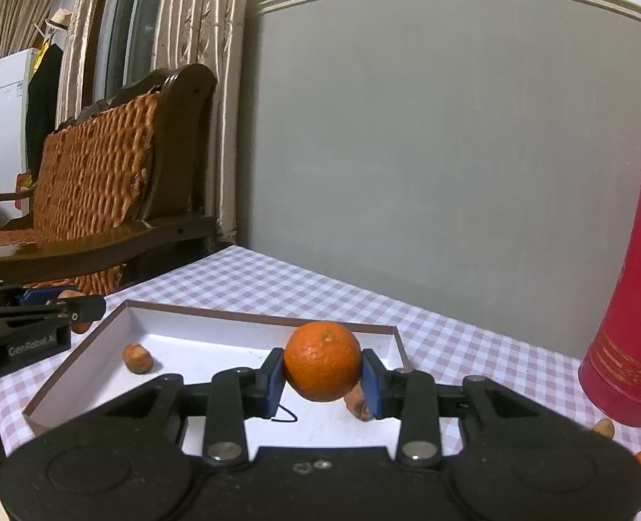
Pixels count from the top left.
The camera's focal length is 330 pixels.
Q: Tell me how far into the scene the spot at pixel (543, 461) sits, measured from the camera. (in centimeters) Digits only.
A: 4.3
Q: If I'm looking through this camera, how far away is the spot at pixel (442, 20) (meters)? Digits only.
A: 0.393
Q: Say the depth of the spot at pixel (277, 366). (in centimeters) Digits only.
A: 11.8
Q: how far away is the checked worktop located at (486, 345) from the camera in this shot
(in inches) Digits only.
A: 15.8
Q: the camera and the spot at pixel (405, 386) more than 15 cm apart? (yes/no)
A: no
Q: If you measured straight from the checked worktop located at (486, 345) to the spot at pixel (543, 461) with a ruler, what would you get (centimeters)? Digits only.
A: 41.1
